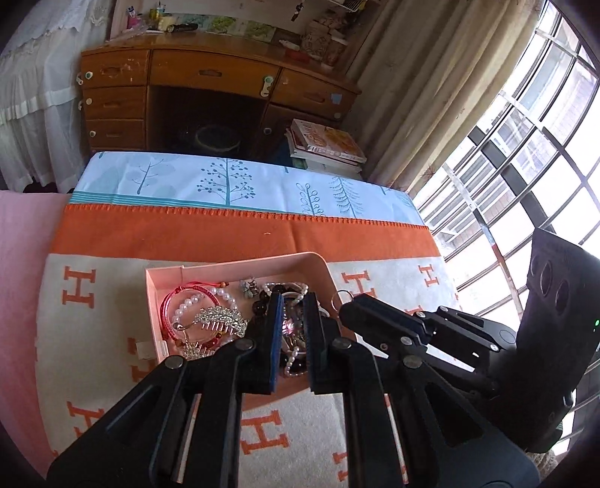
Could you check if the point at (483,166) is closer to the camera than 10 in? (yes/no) no
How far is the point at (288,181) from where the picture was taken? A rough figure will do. I'd say 37 cm.
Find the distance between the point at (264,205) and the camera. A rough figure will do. About 32 cm from the camera.
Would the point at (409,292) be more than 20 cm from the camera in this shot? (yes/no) yes
